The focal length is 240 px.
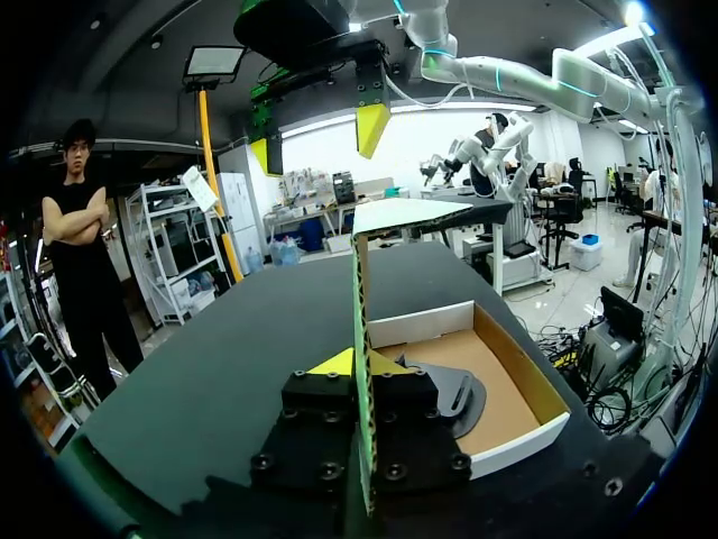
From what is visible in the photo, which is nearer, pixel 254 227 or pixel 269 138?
pixel 269 138

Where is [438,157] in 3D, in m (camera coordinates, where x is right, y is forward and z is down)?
(0.729, 2.006, -1.003)

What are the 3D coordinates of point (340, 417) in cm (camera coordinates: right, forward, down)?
(-0.7, 6.5, 5.0)

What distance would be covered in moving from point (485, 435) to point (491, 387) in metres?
0.053

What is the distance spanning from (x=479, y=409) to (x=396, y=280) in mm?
347

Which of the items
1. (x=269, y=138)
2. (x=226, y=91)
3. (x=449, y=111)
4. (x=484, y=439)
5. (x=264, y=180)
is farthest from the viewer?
(x=264, y=180)

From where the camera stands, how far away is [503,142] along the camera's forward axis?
1098mm

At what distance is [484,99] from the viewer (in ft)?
12.308

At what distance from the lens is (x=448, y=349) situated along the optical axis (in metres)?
0.238

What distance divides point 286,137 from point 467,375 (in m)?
5.399

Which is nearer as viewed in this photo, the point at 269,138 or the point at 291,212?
the point at 269,138

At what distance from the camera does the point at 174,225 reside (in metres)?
2.425

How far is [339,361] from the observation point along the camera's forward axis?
3.76 inches

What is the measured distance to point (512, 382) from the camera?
16.5 cm

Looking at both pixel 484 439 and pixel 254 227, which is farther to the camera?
pixel 254 227

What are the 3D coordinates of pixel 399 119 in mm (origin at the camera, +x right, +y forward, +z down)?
(795, 4169, -2948)

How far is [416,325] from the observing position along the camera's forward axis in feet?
0.859

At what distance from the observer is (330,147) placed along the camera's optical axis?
450.2cm

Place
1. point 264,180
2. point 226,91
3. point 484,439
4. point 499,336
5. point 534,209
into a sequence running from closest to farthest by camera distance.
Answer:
point 484,439 → point 499,336 → point 226,91 → point 534,209 → point 264,180

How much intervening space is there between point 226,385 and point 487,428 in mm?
303

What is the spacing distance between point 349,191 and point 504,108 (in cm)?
417.4

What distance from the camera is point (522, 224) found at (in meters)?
1.655

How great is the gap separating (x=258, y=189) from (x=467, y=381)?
5.131m
